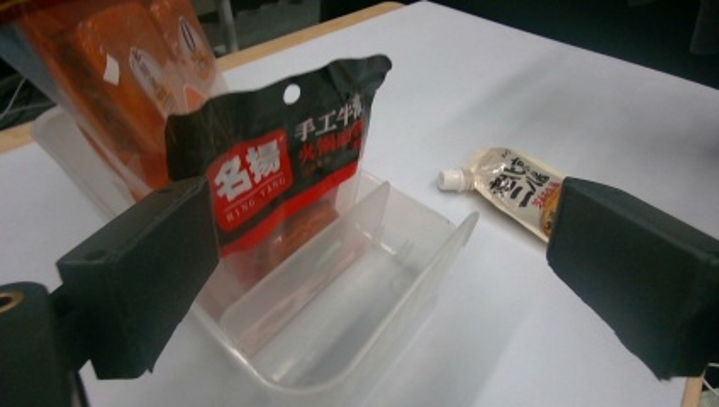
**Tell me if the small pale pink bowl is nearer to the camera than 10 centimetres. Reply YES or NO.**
This photo doesn't show any small pale pink bowl.

